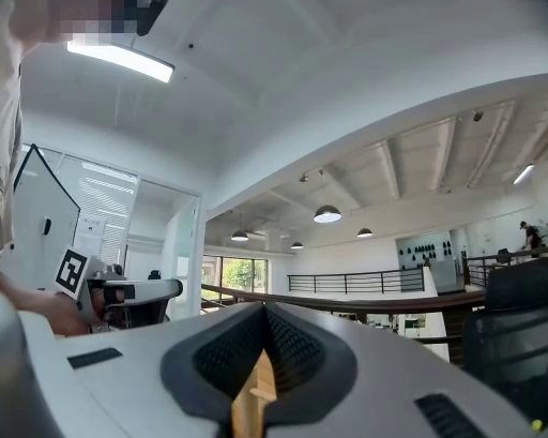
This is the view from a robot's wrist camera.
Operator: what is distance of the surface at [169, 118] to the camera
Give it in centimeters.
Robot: 224 centimeters.
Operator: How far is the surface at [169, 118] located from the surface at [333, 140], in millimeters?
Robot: 2751 millimeters.
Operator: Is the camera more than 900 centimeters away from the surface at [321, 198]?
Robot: No.
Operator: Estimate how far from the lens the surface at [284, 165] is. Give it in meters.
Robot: 1.51 meters.
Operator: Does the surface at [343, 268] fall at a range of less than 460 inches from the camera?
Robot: Yes.
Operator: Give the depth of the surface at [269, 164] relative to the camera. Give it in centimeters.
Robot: 168 centimeters.
